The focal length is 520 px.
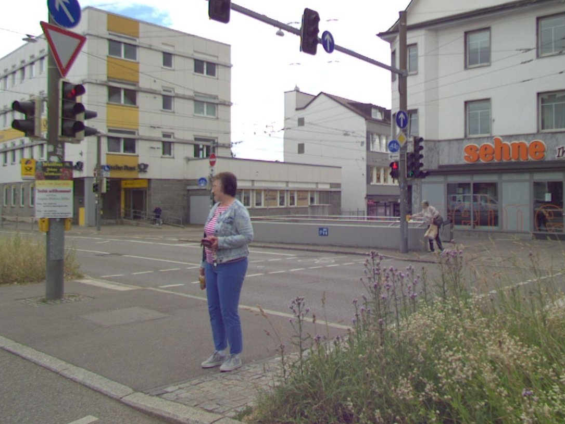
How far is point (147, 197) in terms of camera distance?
45449 millimetres

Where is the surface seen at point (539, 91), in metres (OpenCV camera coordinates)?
(10.18, -4.61, 19.66)

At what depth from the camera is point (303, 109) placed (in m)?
62.7

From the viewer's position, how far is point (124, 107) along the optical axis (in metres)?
38.6

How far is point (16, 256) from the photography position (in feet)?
33.6

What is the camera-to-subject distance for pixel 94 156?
122ft

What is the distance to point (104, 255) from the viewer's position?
645 inches

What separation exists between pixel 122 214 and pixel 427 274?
119 feet

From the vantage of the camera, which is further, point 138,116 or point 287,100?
point 287,100

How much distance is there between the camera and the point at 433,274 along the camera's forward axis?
37.1 ft

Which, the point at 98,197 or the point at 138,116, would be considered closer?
the point at 98,197

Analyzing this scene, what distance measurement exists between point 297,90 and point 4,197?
107 ft

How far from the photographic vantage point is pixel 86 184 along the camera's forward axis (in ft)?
137

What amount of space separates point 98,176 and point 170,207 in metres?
8.80

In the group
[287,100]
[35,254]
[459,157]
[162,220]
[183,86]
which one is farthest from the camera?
[287,100]

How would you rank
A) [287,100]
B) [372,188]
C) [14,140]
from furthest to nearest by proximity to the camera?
[287,100], [372,188], [14,140]

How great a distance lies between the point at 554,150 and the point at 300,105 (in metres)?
44.9

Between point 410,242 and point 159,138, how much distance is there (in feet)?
91.9

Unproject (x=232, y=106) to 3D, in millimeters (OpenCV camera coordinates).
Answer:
(-4242, -8946, 45079)

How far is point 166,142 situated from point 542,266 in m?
32.7

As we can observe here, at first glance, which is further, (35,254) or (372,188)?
(372,188)

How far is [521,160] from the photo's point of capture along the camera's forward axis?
66.6ft

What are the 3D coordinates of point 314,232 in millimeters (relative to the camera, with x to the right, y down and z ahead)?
(1217, 739, 19543)
